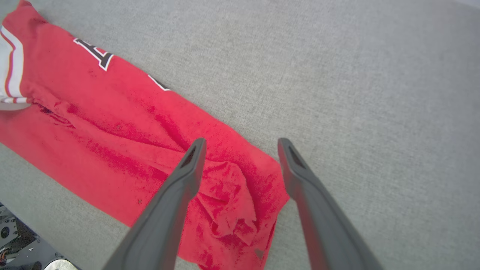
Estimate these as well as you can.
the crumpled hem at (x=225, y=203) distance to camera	15.2 cm.
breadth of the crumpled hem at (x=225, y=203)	4.0 cm.
